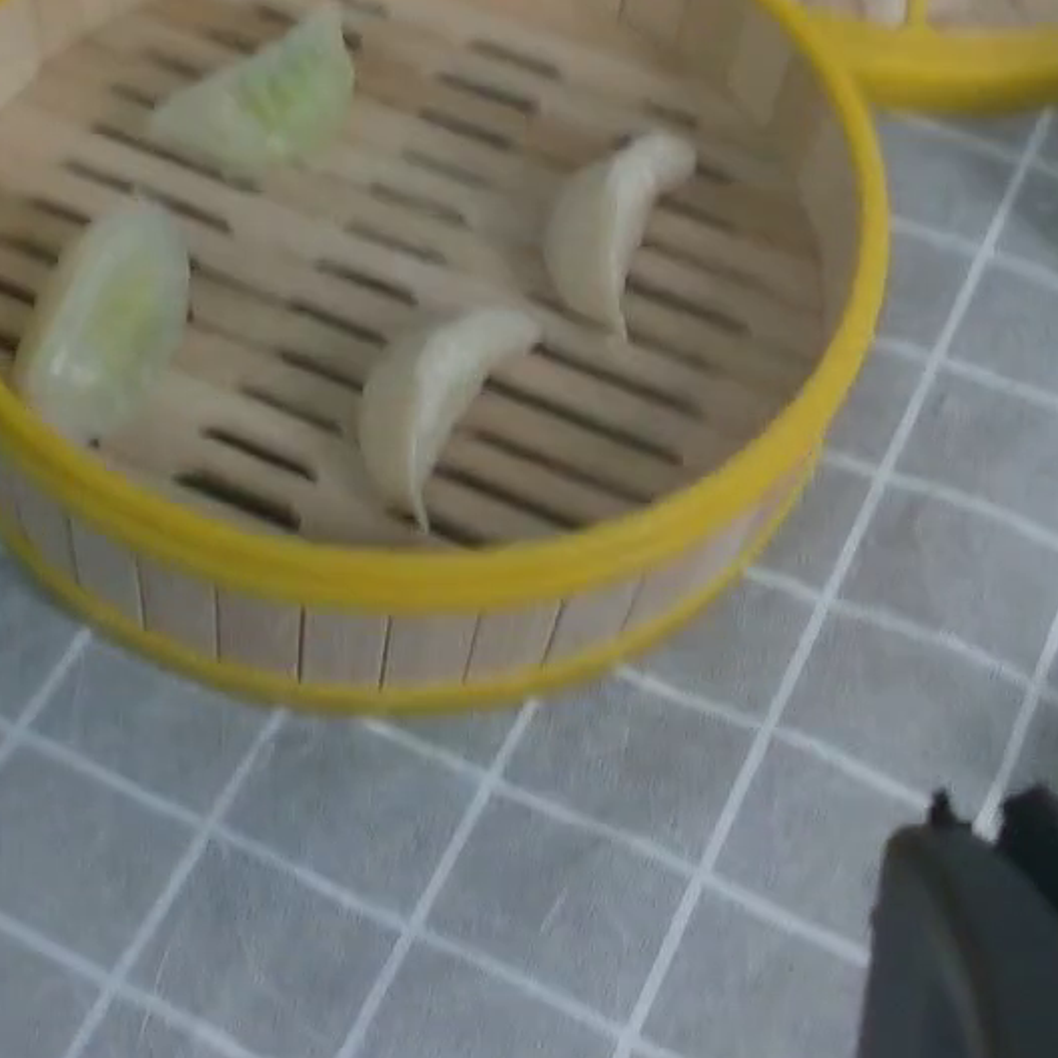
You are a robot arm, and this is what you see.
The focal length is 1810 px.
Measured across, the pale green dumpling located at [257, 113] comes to one inch.
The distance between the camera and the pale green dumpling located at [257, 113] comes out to eighteen inches.
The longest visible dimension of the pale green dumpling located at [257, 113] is two inches.
